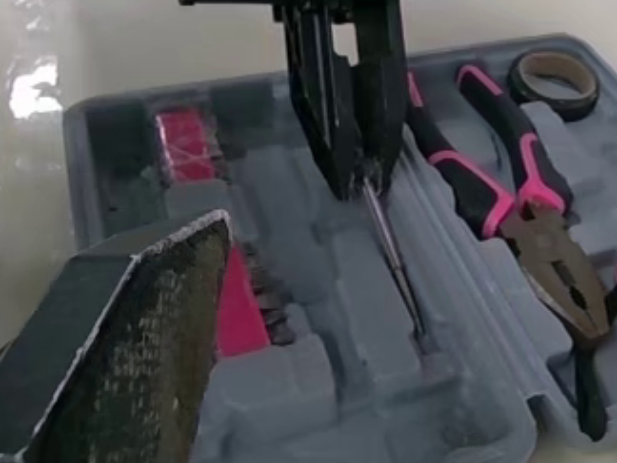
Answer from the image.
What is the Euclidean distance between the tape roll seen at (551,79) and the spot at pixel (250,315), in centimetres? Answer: Straight line: 18.7 cm.
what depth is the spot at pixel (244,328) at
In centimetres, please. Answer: The depth is 24.3 cm.
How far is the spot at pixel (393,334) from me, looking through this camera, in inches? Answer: It's roughly 9.8 in from the lens.
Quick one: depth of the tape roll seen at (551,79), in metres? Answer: The tape roll seen at (551,79) sits about 0.337 m away.
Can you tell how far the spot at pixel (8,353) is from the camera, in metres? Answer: 0.067 m.
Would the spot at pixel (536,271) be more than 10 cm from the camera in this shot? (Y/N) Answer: Y
